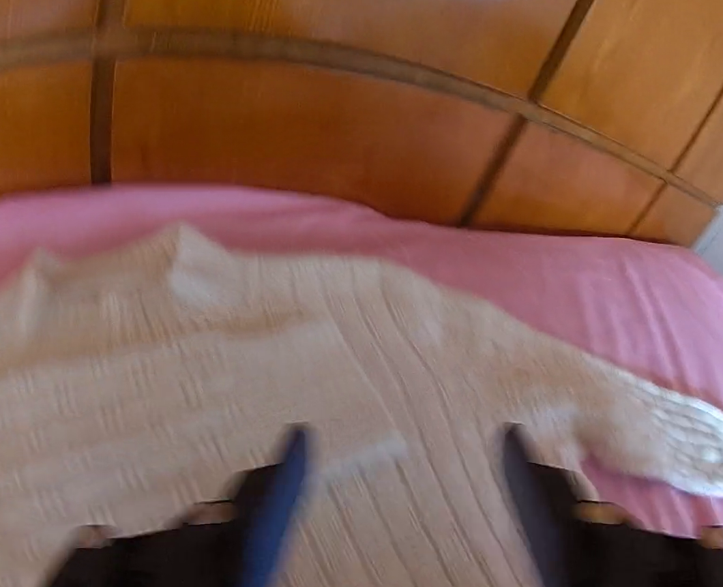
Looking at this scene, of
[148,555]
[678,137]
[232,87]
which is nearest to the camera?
[148,555]

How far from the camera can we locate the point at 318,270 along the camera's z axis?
27.9 centimetres

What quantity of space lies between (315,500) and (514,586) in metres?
0.104

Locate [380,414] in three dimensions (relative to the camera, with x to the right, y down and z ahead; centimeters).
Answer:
(1.0, 6.5, 21.9)

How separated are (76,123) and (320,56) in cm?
20.2

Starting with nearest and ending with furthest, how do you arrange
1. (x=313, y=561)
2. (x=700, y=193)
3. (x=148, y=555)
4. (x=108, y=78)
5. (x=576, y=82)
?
(x=148, y=555), (x=313, y=561), (x=108, y=78), (x=576, y=82), (x=700, y=193)

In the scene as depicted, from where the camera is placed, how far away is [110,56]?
23.4 cm

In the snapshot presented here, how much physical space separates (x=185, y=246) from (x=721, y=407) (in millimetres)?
576

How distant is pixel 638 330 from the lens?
1.338 ft

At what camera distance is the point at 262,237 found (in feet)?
1.050

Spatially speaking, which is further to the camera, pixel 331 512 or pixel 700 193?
pixel 700 193

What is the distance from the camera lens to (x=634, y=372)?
13.59 inches

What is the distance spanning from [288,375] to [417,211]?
303 millimetres

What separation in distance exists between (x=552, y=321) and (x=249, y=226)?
0.277m

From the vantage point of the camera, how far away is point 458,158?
440 mm

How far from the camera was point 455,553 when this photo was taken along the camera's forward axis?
16.5 centimetres

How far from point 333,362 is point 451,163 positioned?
29.4cm

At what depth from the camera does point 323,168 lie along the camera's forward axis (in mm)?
388

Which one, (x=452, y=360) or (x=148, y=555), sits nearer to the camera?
(x=148, y=555)

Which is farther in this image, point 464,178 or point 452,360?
point 464,178

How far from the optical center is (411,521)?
17.6cm

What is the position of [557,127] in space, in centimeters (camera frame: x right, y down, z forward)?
(23.3, -20.9, 44.9)

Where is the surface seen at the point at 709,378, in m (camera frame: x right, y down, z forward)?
(0.441, 0.101, 0.394)
